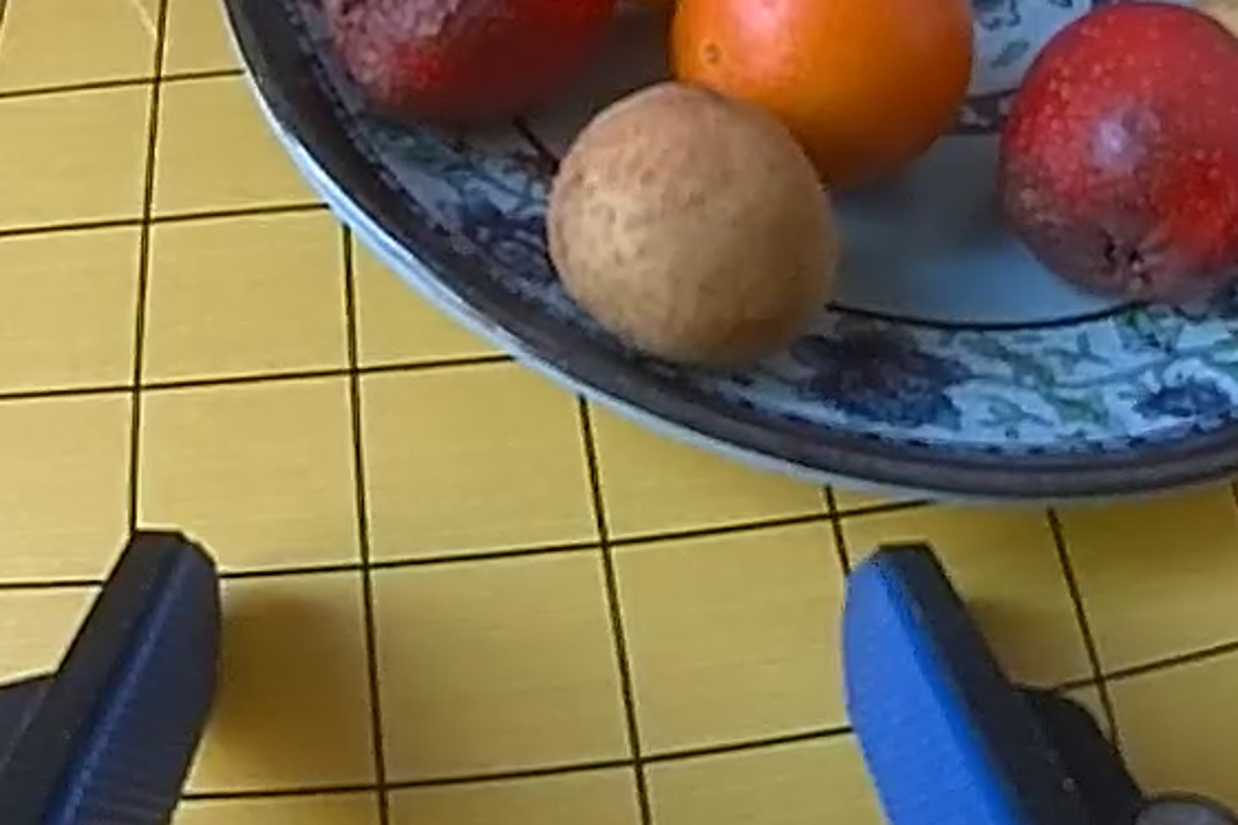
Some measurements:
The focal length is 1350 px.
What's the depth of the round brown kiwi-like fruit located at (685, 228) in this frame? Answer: Estimated at 11.5 cm.
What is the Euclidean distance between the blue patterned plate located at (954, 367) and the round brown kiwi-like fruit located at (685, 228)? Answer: Estimated: 3.6 cm.
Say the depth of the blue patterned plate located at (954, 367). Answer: 13.1 cm or so.
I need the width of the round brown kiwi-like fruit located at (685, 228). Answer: 2.6 cm or so.
